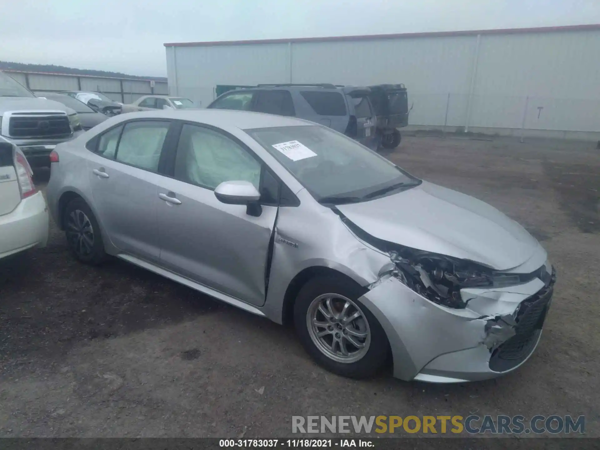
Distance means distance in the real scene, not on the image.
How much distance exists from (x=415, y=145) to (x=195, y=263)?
14.3m

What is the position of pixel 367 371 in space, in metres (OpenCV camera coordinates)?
(0.42, 0.91, 2.84)

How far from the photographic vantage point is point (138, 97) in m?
30.2

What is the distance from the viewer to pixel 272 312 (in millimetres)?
3211

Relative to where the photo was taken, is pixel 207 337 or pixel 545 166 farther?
pixel 545 166

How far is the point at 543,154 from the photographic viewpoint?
14.5m

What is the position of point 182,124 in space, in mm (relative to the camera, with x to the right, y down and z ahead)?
(-979, -835, 3809)

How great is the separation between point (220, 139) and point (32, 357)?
203cm

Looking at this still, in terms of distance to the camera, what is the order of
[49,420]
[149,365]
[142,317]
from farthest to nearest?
[142,317] > [149,365] > [49,420]

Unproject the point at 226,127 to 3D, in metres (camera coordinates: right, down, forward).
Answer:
(-0.58, -0.77, 3.58)

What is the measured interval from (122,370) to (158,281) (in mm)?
1400

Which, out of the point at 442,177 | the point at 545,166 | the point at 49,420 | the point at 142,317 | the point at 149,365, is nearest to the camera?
the point at 49,420

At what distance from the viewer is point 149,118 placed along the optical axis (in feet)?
13.5

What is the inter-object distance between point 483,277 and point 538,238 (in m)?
3.76

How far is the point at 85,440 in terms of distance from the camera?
7.97ft

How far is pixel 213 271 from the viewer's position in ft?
11.4

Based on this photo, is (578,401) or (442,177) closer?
(578,401)

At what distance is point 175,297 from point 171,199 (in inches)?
37.3

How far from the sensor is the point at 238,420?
2.60 m

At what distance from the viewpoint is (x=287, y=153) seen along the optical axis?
3432 millimetres

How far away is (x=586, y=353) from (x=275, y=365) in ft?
7.46

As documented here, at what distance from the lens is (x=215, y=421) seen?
8.51ft

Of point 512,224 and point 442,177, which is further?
point 442,177
